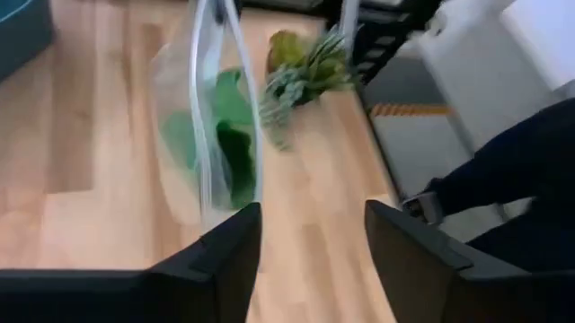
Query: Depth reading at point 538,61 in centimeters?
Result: 237.5 centimetres from the camera.
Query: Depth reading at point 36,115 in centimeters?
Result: 34.0 centimetres from the camera.
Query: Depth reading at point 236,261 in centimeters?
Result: 7.0 centimetres from the camera.
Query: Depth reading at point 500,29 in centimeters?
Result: 265.3 centimetres from the camera.
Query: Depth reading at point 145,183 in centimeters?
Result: 34.8 centimetres from the camera.
